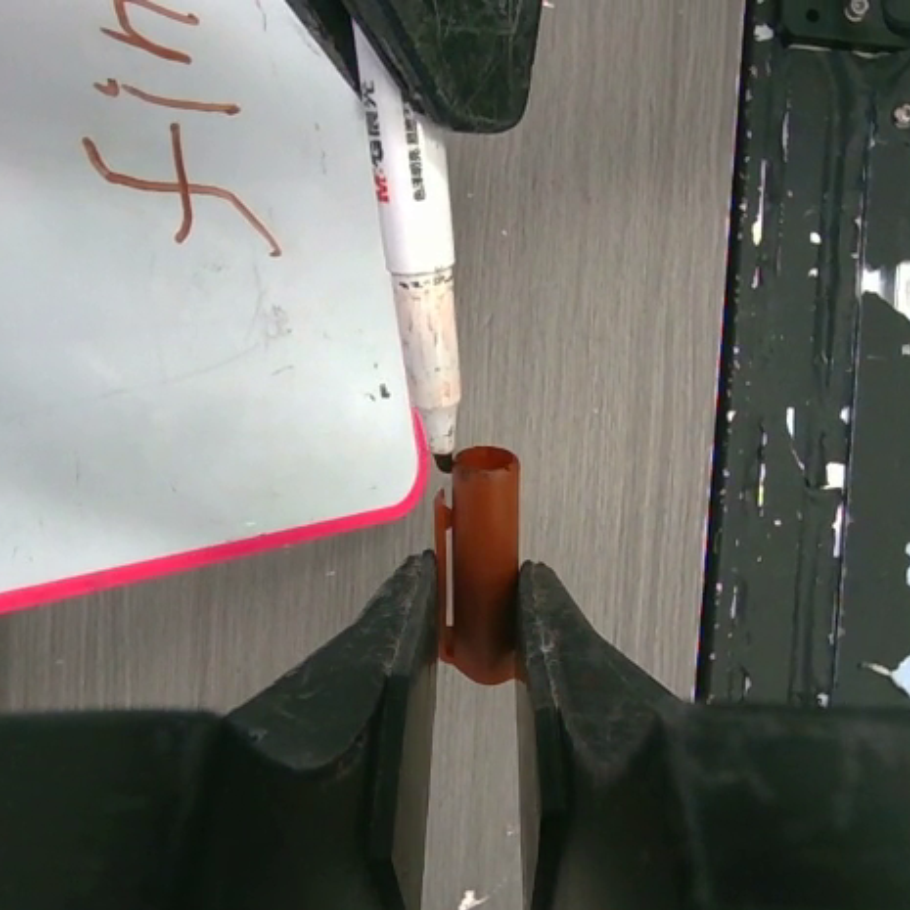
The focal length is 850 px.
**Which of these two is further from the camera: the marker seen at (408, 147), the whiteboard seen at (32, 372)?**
The whiteboard lies farther out.

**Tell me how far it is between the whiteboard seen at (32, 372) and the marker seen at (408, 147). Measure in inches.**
Straight line: 7.5in.

